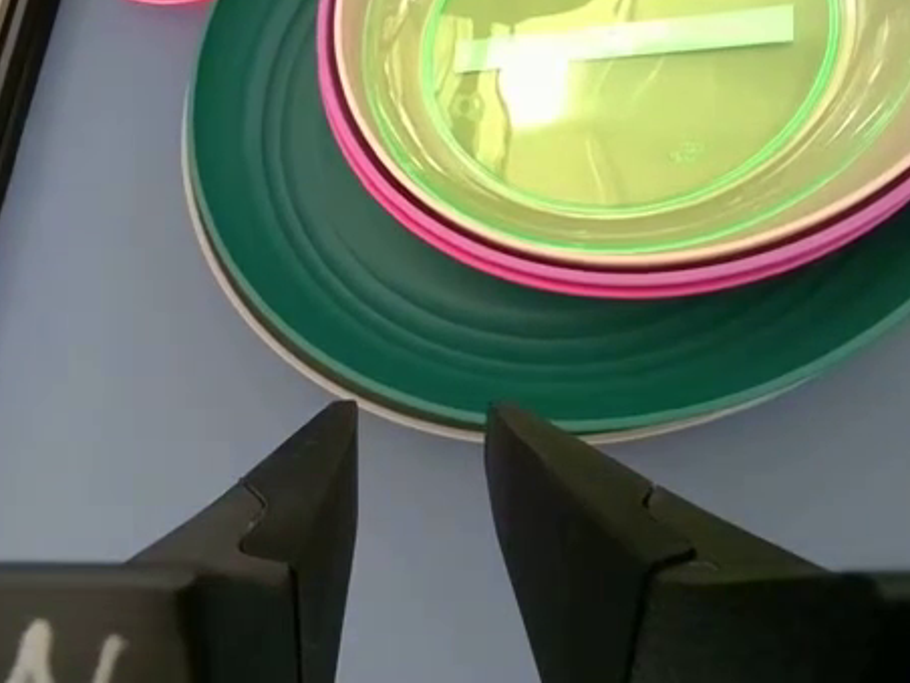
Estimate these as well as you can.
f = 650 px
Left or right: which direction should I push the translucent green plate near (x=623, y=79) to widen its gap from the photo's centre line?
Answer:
right
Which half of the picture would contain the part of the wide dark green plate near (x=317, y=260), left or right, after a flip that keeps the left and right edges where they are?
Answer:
left
